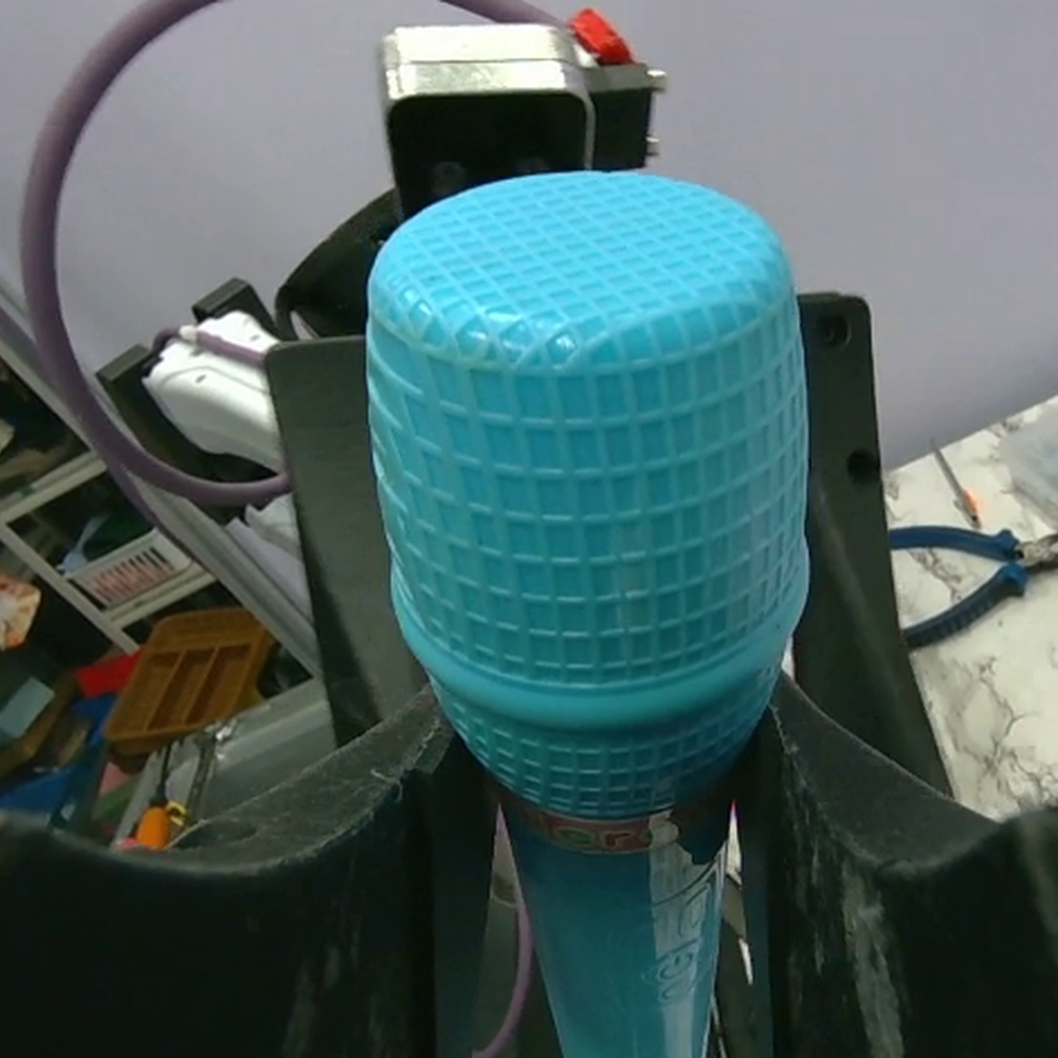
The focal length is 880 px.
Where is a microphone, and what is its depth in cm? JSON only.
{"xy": [589, 365], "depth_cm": 6.7}
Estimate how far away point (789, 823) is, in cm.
7.4
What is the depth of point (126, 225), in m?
0.644
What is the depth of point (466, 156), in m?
0.184
